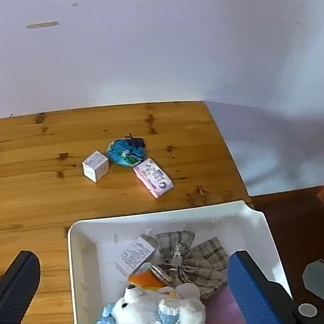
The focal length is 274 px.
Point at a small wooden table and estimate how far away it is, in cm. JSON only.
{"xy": [23, 205], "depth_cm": 48.5}
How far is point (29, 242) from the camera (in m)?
0.445
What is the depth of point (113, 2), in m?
0.441
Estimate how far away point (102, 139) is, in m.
0.597
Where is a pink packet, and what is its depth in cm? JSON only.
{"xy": [153, 178], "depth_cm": 50.8}
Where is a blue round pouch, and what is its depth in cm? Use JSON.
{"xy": [127, 152], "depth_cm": 53.6}
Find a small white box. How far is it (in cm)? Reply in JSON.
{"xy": [94, 166], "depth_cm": 51.3}
